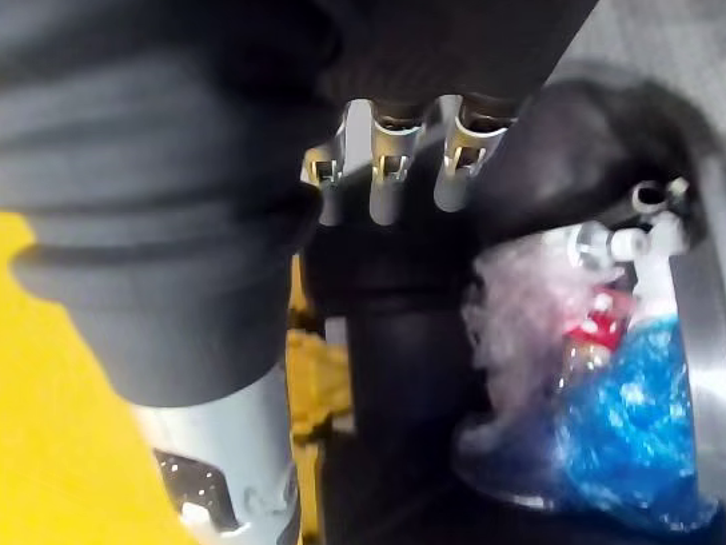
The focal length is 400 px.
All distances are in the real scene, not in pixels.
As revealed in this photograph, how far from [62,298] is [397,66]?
6.7 centimetres

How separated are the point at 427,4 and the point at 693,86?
61.6 cm

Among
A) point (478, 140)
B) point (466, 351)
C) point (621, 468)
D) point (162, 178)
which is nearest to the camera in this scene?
point (162, 178)

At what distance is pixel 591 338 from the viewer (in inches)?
18.55

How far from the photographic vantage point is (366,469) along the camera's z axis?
1.347 ft

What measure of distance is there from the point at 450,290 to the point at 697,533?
32.0 cm

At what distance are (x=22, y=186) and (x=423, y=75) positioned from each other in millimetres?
70

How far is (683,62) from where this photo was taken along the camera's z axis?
1.705 ft

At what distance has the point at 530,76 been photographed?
86mm

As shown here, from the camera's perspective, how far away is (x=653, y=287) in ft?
1.424

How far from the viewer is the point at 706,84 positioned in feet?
1.652

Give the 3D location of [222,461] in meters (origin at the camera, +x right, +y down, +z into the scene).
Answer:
(-0.022, 0.029, 0.059)

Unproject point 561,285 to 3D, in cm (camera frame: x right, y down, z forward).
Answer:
(23.0, 1.5, 48.6)

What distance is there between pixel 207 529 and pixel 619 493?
48.4 cm

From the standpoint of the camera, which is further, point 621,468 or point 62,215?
point 621,468

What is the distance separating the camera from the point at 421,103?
10.3cm

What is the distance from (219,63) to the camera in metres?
0.042

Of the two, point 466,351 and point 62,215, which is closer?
point 62,215

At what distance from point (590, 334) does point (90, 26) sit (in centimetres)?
52.8

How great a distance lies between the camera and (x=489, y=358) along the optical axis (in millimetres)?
526

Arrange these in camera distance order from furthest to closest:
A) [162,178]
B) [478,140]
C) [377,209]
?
[377,209] > [478,140] > [162,178]

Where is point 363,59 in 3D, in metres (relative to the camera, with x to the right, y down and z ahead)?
(0.000, -0.034, 0.067)

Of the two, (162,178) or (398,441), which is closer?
(162,178)
